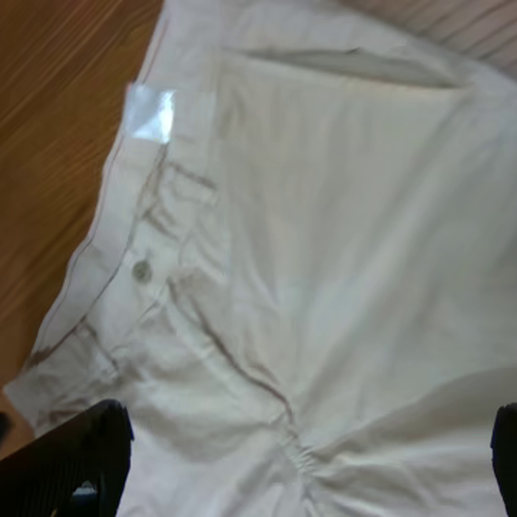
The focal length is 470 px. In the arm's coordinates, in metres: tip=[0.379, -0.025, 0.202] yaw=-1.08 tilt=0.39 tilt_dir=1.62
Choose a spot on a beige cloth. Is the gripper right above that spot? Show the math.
Beige cloth: at (389, 257)
Going straight down, the gripper lands at: (433, 230)
Offset right in the picture ≈ -0.026 m
Offset up in the picture ≈ -0.020 m
Picture right, in the arm's axes = (cos(yaw), sin(yaw)) = (cos(-1.08), sin(-1.08)) = (0.471, -0.882)
Picture up, in the arm's axes = (-sin(yaw), cos(yaw)) = (0.882, 0.471)
Move = offset right · picture right + offset up · picture up = -0.026 · (0.471, -0.882) + (-0.020) · (0.882, 0.471) = (-0.030, 0.014) m
Goal = tip + move = (0.379, -0.025) + (-0.030, 0.014) = (0.349, -0.011) m
Distance to move = √((-0.030)² + 0.014²) = 0.033 m
Lined up (within 0.02 m)? 0.033 ≥ 0.02, so no
